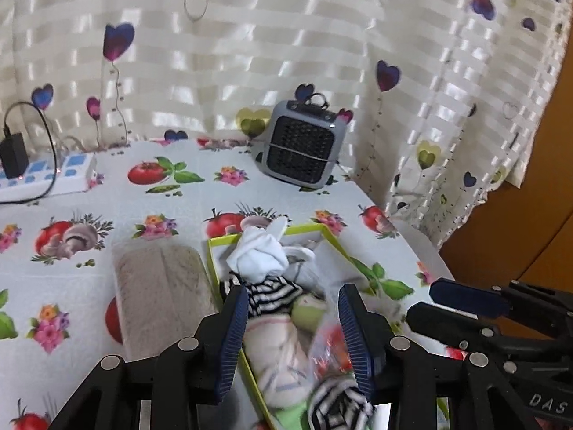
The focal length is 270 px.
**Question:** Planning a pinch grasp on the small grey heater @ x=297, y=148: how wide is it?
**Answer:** about 12.0 centimeters

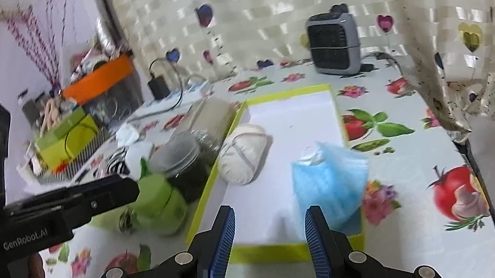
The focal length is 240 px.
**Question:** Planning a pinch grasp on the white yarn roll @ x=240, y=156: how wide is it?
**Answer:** about 4.7 centimeters

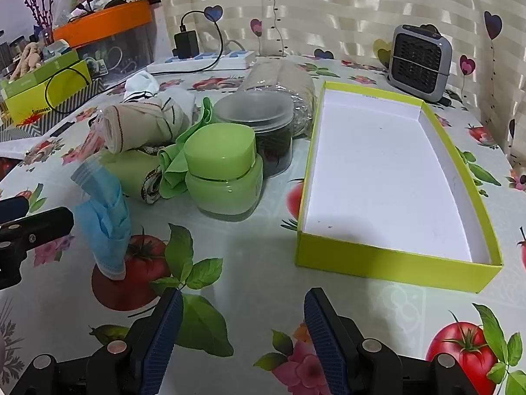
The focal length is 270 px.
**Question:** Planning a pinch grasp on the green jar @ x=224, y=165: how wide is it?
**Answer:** about 5.2 centimeters

